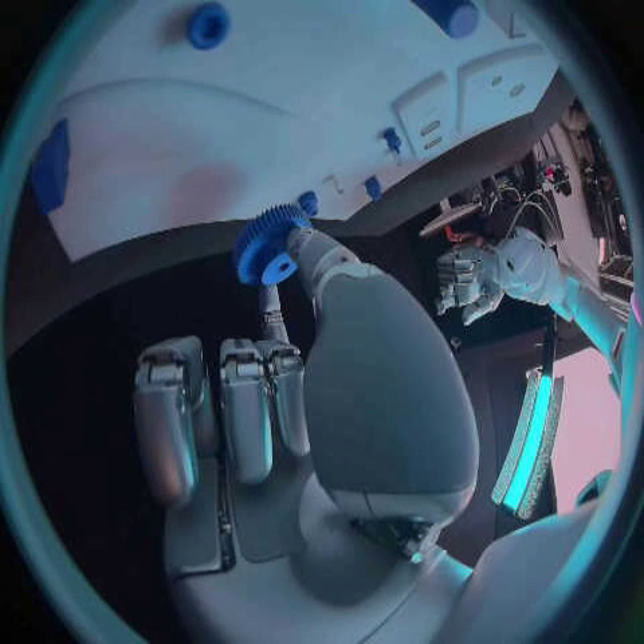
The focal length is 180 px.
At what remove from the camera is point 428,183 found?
12.15 inches

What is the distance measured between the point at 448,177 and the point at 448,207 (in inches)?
50.67

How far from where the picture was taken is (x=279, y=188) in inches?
6.39

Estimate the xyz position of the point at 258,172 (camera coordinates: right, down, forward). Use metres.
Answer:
(-0.049, -0.100, 0.127)

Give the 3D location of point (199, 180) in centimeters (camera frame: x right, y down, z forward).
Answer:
(-8.5, -8.2, 10.0)

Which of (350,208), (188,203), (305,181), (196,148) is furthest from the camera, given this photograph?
(350,208)

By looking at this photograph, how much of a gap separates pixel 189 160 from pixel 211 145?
0.62 inches

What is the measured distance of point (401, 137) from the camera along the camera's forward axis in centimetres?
14.4

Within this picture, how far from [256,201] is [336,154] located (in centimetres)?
8.8

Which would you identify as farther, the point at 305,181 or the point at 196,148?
the point at 305,181

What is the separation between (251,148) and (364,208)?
0.297 meters

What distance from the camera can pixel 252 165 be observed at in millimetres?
117

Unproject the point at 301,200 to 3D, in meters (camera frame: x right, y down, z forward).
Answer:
(-0.018, -0.114, 0.194)

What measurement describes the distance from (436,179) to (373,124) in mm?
294

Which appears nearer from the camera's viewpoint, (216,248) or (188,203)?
(188,203)

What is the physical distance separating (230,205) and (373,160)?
166 millimetres

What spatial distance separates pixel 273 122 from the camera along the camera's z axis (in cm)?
8.9

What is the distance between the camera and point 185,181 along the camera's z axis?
0.093m

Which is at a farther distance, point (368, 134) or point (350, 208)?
point (350, 208)

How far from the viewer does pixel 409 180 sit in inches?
10.58

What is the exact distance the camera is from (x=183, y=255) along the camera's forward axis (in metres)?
0.183

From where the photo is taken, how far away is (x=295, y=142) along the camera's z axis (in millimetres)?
115

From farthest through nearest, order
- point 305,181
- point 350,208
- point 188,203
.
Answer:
point 350,208
point 305,181
point 188,203
